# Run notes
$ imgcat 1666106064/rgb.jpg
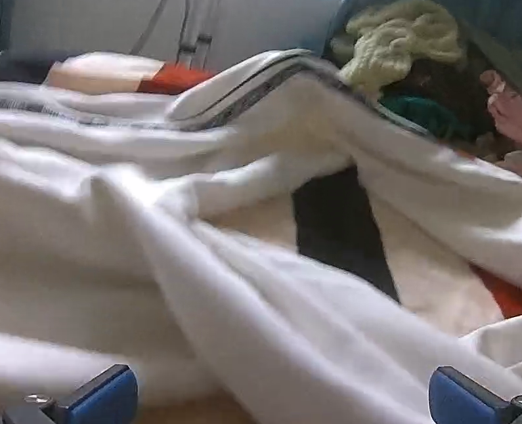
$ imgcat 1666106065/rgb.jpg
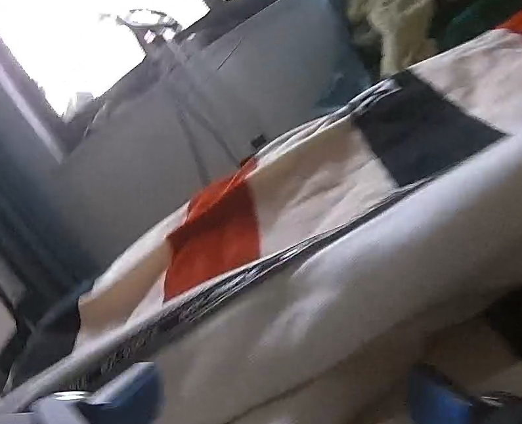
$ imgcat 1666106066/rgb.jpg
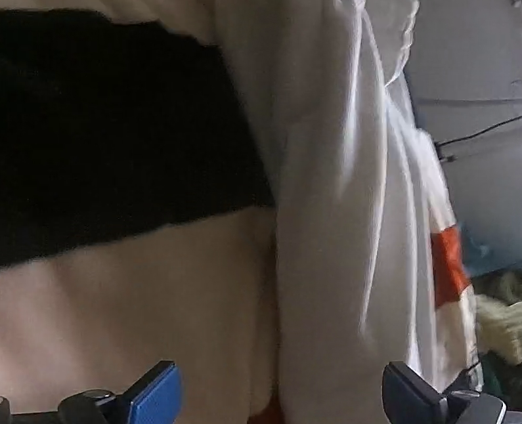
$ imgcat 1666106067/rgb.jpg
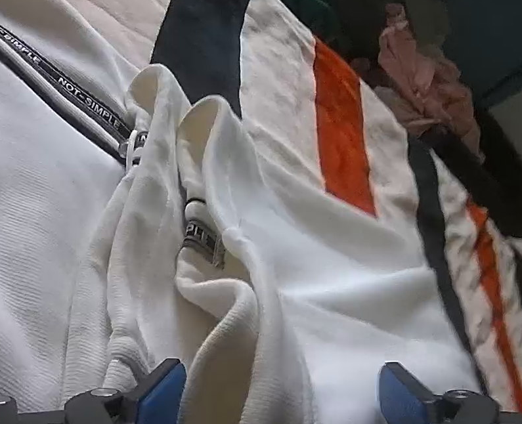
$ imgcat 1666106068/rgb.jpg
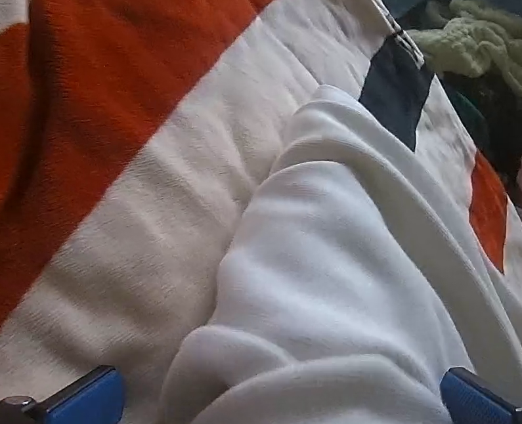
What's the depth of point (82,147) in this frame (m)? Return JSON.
{"result_m": 0.171}
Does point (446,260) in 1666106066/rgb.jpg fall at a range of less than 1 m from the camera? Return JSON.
{"result": true}
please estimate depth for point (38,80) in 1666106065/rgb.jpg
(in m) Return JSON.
{"result_m": 1.754}
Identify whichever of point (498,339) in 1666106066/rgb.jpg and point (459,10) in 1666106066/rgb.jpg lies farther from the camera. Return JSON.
{"result": "point (459,10) in 1666106066/rgb.jpg"}
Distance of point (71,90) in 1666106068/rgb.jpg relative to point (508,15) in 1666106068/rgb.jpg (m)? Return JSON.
{"result_m": 1.561}
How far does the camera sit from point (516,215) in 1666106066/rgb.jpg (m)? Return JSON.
{"result_m": 1.551}
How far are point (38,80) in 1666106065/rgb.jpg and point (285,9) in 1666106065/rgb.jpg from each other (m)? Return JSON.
{"result_m": 0.992}
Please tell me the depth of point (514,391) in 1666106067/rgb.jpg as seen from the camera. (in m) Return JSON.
{"result_m": 0.603}
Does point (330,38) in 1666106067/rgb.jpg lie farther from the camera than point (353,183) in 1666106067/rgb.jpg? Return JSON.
{"result": true}
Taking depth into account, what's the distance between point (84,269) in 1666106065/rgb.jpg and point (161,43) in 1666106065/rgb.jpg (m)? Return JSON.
{"result_m": 0.868}
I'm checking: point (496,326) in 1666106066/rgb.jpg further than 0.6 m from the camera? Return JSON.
{"result": true}
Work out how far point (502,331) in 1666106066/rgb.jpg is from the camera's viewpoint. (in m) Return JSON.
{"result_m": 1.235}
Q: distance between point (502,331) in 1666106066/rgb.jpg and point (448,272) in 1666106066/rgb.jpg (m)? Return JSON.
{"result_m": 0.898}
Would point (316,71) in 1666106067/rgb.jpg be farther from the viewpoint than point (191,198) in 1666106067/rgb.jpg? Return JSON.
{"result": true}
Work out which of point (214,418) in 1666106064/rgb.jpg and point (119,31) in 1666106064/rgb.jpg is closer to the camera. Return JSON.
{"result": "point (214,418) in 1666106064/rgb.jpg"}
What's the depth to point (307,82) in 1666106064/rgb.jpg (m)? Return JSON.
{"result_m": 0.549}
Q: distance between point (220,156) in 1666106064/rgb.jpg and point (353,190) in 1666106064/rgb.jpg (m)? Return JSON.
{"result_m": 0.170}
